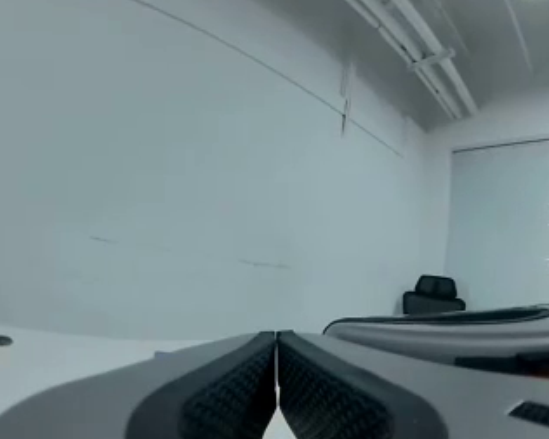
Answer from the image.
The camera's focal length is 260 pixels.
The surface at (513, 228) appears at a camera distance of 1.830 metres.
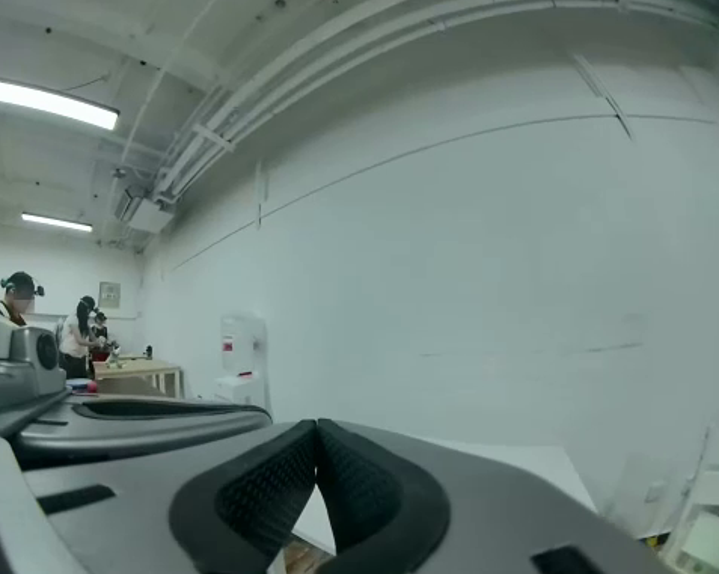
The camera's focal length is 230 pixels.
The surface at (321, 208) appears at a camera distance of 1.478 metres.
